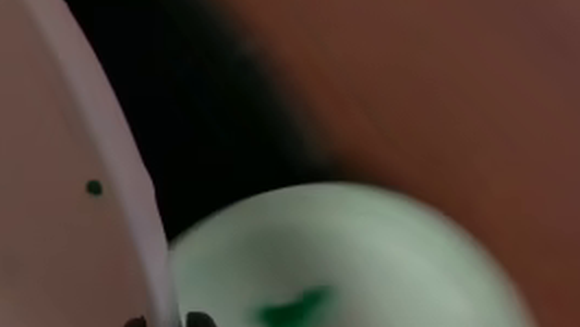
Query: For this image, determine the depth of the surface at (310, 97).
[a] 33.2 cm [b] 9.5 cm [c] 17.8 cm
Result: [a]
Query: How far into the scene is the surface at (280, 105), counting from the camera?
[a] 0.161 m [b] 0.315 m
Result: [b]
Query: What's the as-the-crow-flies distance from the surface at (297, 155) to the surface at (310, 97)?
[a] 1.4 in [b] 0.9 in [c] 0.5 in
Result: [a]
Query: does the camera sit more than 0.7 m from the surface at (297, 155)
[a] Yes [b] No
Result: [b]
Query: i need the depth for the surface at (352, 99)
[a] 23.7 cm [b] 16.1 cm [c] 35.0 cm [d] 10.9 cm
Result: [c]
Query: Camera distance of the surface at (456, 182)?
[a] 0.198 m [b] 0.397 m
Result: [b]
